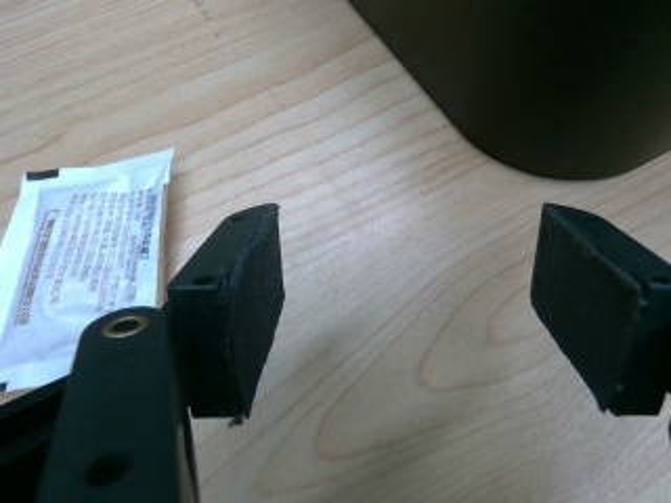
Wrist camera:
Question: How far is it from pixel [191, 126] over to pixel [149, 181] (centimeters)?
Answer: roughly 2.7 centimeters

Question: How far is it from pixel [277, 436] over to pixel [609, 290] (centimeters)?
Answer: roughly 8.0 centimeters

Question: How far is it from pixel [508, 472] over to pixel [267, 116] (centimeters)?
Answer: roughly 12.7 centimeters

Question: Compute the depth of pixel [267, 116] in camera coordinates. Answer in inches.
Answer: 6.1 inches or so.

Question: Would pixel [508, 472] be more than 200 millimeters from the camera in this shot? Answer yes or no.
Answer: No

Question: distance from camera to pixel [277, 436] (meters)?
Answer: Roughly 0.109 meters from the viewpoint.

